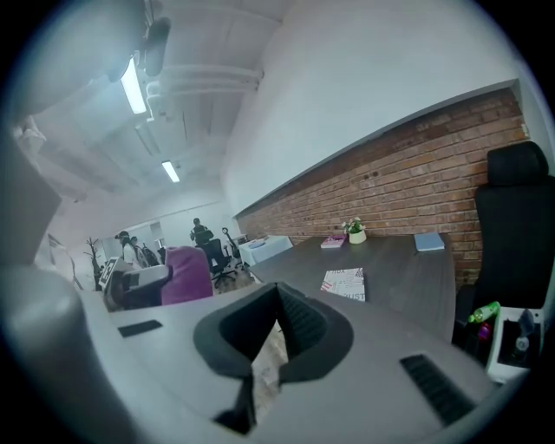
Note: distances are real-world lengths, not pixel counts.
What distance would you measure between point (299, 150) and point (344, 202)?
2.008 ft

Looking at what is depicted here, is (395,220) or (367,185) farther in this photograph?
(367,185)

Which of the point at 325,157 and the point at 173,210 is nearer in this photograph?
the point at 325,157

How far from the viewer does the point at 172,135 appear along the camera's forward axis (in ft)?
5.559

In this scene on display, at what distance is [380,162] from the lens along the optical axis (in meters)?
0.694

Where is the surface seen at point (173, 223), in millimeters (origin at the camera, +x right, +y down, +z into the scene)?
(-3397, 136, 3658)

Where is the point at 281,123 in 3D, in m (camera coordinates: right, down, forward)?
(0.055, -0.988, 1.174)

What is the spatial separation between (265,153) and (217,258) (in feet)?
7.057

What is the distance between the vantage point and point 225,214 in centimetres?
440.9

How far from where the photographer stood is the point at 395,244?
619mm

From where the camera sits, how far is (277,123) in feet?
3.984

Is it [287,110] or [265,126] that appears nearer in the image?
[287,110]

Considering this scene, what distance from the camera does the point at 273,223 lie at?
222.9cm

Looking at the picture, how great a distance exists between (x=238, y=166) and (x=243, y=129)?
80.0cm

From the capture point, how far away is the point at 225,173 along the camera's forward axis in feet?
11.892

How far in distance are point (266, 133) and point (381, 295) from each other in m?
1.769

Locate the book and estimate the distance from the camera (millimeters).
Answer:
(345, 284), 459 millimeters

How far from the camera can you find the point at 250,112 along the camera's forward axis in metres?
1.595
